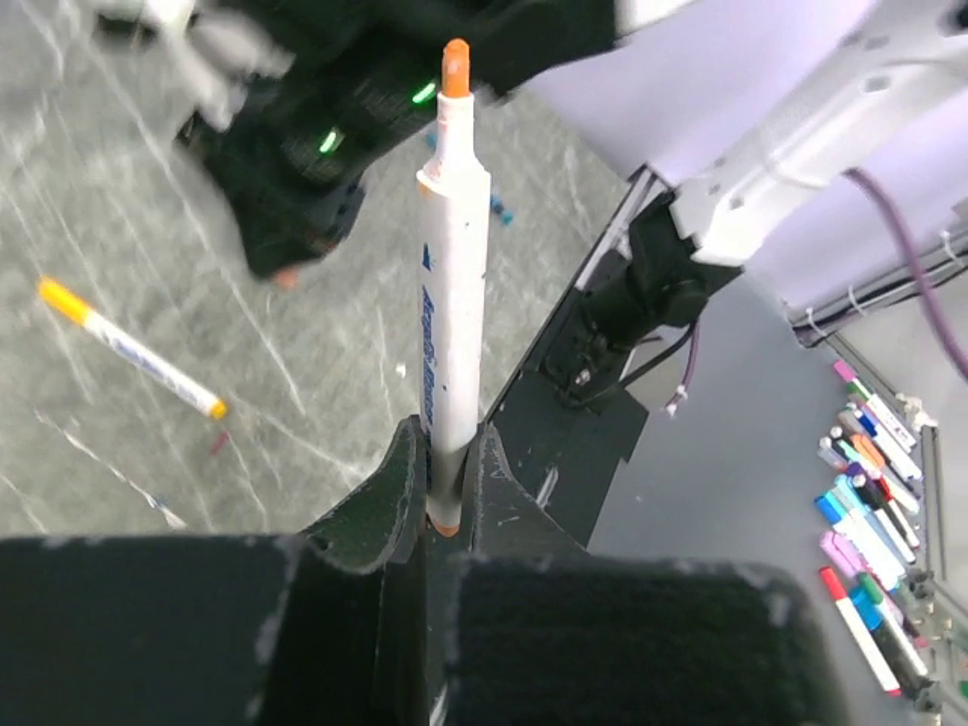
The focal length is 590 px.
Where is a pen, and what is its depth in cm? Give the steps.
Position in the image: (449, 288)
Opposite edges: (421, 287), (484, 287)
Size in pixels = 484 − 421 = 63 px
Actual size ≈ 1.2 cm
Distance = focal length × actual size ÷ size in pixels = 590 × 1.2 ÷ 63 = 11.2 cm
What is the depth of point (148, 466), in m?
0.330
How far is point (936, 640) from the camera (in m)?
0.622
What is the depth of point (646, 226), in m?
0.469
